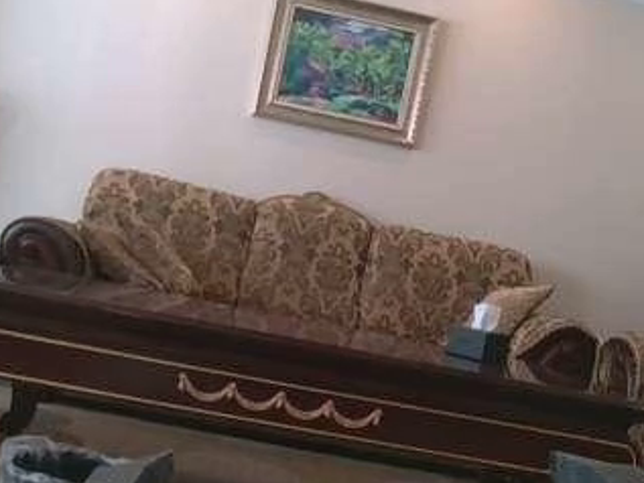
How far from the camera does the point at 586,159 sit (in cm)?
397.5

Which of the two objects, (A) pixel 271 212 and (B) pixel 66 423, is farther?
(A) pixel 271 212

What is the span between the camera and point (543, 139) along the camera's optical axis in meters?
3.969

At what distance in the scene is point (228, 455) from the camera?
8.710 feet

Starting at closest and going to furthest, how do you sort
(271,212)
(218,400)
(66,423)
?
1. (218,400)
2. (66,423)
3. (271,212)

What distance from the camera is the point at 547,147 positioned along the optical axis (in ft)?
13.018

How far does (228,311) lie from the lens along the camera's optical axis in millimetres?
2156

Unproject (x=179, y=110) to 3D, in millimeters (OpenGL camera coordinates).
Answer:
(-686, 629, -3884)

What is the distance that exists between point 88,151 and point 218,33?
33.29 inches

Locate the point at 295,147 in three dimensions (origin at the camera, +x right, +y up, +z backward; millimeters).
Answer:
(-128, 456, -3912)

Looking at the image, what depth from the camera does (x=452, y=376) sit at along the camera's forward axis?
1745 millimetres

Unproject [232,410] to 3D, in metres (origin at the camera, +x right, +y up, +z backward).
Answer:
(-0.197, -0.376, -1.741)

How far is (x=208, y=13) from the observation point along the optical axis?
3.895 meters

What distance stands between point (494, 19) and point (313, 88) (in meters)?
0.961

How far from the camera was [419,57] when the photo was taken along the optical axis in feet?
12.919

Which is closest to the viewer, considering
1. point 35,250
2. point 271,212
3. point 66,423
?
point 66,423

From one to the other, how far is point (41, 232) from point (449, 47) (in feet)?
7.087

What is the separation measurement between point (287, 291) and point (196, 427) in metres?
0.883

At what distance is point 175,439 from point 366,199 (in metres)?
1.690

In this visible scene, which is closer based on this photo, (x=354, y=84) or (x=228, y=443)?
(x=228, y=443)

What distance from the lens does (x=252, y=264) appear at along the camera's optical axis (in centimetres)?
356.7

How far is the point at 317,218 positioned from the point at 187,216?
0.583 meters

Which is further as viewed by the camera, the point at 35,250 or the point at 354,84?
the point at 354,84
